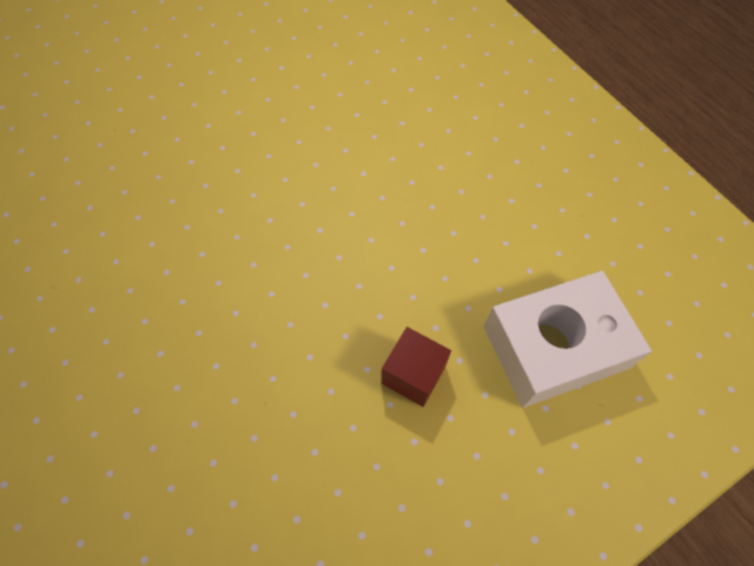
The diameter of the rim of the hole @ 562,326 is 31mm.
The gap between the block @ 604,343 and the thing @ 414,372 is 36mm.
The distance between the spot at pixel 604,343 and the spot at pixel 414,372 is 122mm.
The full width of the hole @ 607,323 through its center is 12mm.
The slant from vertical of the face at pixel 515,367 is 1°.
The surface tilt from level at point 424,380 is 1°.
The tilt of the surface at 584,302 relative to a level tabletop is 0°.
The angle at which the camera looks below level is 63°.
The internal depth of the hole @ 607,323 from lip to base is 3mm.
